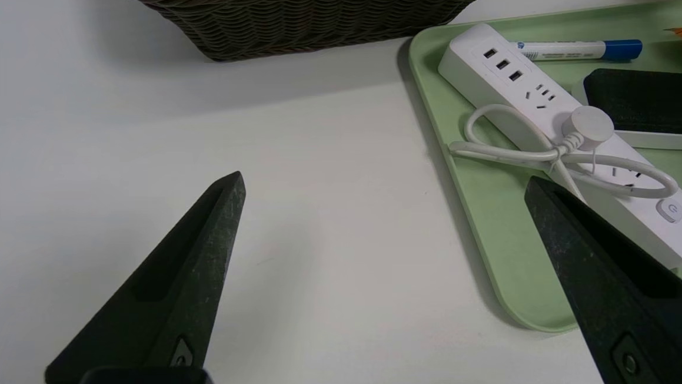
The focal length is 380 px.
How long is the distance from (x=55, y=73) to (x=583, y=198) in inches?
16.67

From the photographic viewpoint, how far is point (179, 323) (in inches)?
2.97

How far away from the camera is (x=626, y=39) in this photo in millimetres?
341

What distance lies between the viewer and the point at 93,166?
28.0 cm

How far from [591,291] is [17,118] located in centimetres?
37.5

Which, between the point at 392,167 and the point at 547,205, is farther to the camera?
the point at 392,167

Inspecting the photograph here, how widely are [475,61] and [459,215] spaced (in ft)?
0.41

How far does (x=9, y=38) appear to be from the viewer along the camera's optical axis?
0.32m

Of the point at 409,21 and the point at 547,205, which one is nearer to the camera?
the point at 547,205

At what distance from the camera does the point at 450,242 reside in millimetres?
270

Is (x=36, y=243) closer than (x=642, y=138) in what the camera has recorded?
Yes

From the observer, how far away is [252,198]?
0.906 feet

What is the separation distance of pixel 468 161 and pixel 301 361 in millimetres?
189

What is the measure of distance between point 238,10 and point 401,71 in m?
0.14

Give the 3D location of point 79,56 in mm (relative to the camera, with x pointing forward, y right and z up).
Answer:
(320, -216, 112)

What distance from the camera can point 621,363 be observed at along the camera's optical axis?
7.8cm

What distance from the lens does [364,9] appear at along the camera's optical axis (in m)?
0.29

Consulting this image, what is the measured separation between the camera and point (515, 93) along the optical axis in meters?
0.29

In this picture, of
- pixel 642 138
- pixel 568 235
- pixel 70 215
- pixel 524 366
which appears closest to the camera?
pixel 568 235

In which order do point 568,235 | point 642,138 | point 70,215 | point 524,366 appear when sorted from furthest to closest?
point 642,138
point 70,215
point 524,366
point 568,235

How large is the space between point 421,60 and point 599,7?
19.9 cm

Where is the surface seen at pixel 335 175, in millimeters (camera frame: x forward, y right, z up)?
(287, -4, 13)

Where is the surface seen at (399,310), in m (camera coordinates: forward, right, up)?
(0.250, 0.039, -0.078)
